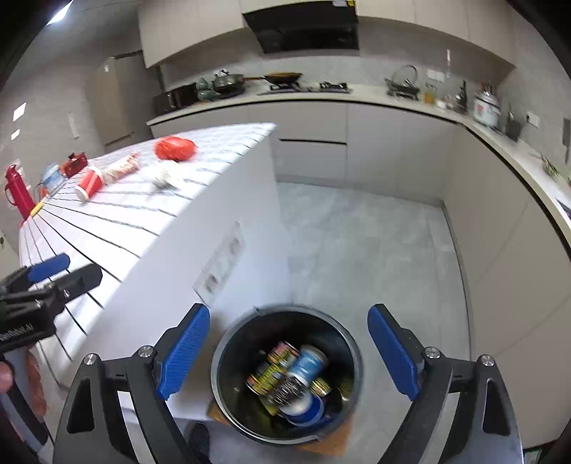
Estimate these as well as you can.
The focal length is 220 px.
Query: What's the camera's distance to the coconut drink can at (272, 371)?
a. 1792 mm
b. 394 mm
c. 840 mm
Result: b
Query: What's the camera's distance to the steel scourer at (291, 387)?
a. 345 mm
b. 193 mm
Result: a
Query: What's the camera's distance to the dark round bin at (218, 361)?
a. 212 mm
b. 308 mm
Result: b
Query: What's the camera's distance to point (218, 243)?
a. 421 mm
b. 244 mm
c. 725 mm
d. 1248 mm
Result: a
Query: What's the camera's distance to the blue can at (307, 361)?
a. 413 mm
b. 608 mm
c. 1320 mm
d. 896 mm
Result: a
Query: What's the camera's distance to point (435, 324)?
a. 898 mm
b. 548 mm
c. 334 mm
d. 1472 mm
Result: a
